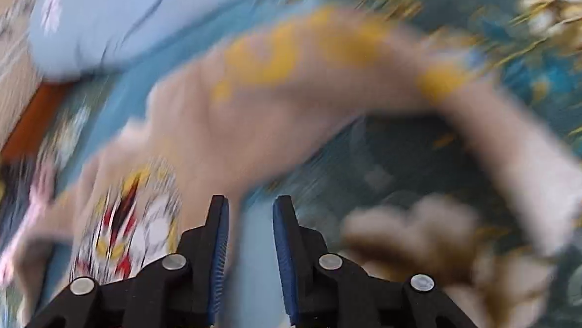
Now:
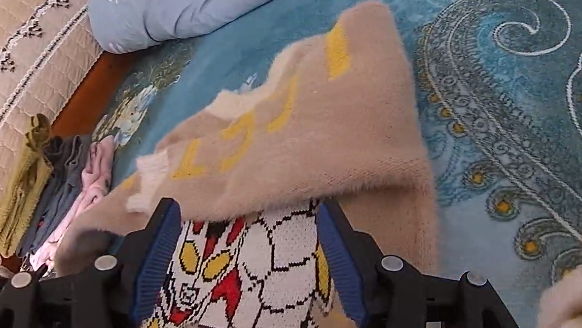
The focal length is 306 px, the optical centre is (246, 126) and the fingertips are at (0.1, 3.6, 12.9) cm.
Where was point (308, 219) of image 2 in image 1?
[169, 214]
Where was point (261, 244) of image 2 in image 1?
[142, 232]
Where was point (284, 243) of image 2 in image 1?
[154, 230]
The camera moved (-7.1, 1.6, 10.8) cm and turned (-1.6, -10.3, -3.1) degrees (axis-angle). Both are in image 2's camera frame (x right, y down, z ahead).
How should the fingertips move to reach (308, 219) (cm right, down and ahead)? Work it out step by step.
Same point in image 1: (169, 214)
Lens distortion: too large to triangulate
Estimated depth ≈ 19.6 cm
Right of the camera ≈ 4.2 cm
Down from the camera ≈ 6.2 cm
Offset = (right, down, depth) - fingertips = (4.2, 6.2, 19.6) - (0.1, 3.6, 12.9) = (4.1, 2.6, 6.7) cm
Is that point where the fingertips would close? no
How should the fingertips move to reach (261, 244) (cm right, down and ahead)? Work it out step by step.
Same point in image 1: (142, 232)
Lens distortion: too large to triangulate
Estimated depth ≈ 20.9 cm
Right of the camera ≈ 1.0 cm
Down from the camera ≈ 8.4 cm
Offset = (right, down, depth) - fingertips = (1.0, 8.4, 20.9) - (0.1, 3.6, 12.9) = (0.9, 4.8, 8.0) cm
Is that point where the fingertips would close? no
